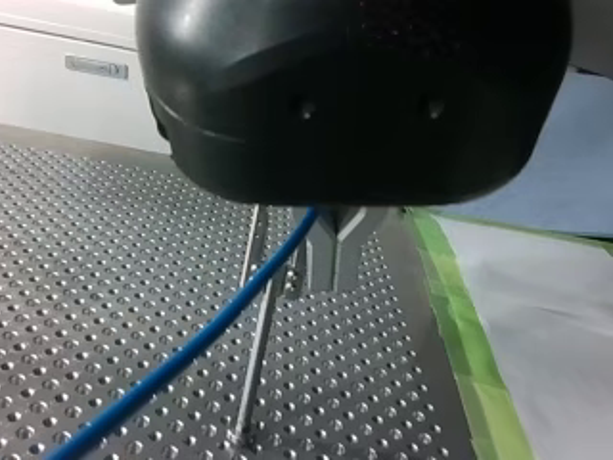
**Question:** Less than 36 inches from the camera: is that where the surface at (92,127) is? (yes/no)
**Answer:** no

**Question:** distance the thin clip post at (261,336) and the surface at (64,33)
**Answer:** Best guess: 39.7 inches.

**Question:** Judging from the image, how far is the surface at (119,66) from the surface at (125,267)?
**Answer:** I'd say 30.8 inches.

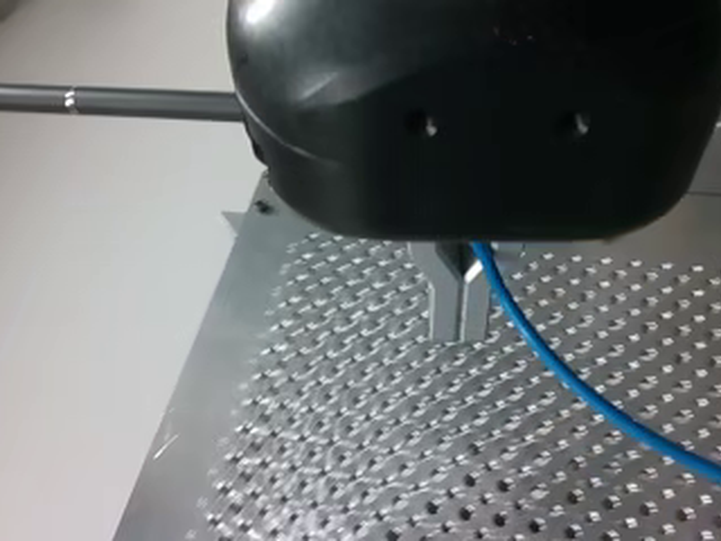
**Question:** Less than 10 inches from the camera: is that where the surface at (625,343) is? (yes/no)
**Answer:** no

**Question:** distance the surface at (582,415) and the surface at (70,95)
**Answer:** Best guess: 23.7 inches.

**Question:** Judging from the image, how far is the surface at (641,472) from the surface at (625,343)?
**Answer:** I'd say 3.3 inches.

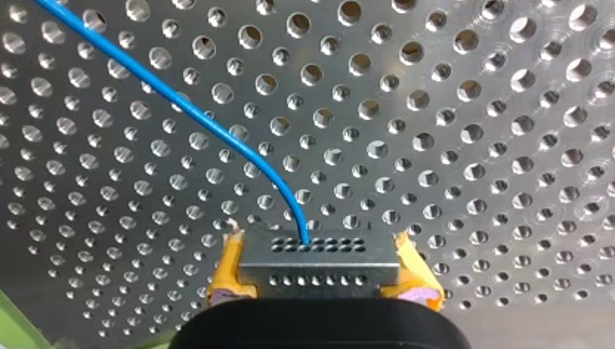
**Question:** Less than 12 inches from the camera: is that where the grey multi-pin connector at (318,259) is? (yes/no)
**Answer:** yes

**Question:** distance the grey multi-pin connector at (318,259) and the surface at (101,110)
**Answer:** Best guess: 5.5 inches.

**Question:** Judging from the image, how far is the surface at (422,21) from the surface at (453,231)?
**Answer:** I'd say 4.2 inches.

